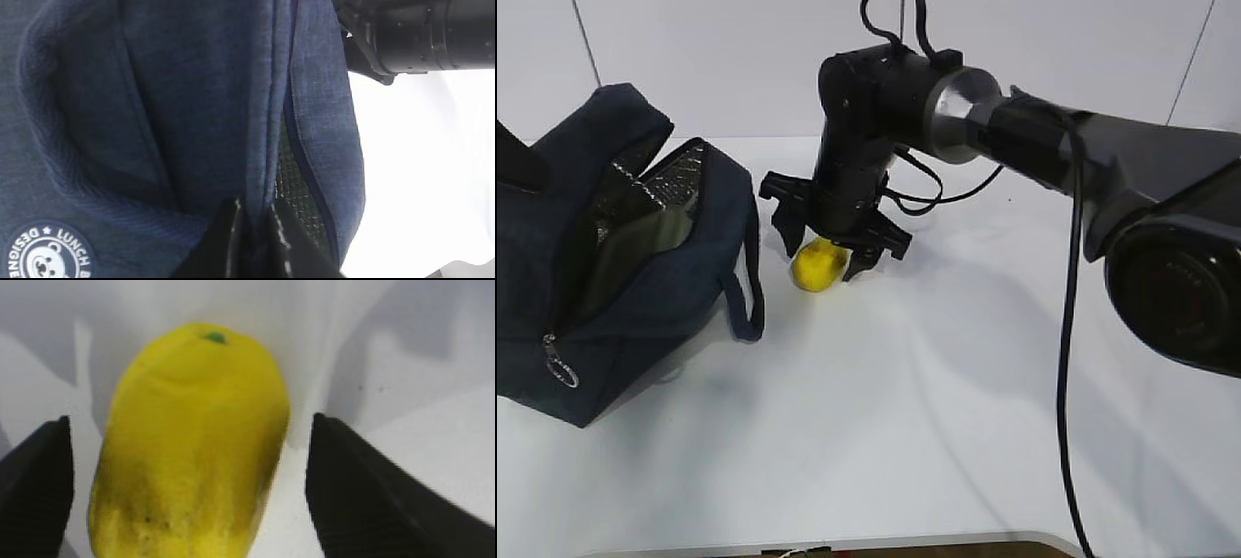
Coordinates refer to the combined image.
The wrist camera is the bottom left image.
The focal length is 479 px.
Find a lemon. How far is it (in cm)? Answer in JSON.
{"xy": [190, 458], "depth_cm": 9.8}
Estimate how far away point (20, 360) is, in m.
0.165
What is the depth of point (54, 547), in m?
0.107
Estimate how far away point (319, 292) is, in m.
0.133
